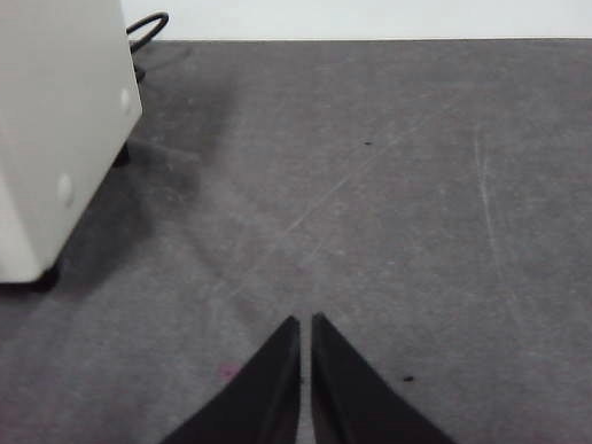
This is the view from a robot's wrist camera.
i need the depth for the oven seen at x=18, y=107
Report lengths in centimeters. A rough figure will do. Somewhere near 24 cm.
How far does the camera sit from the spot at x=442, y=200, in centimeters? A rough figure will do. 38 cm, roughly.
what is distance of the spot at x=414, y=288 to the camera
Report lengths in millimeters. That's 304 mm.
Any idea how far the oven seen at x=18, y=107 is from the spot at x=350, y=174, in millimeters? It's about 241 mm.
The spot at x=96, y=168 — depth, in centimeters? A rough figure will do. About 33 cm from the camera.
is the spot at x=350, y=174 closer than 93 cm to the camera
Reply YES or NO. YES.
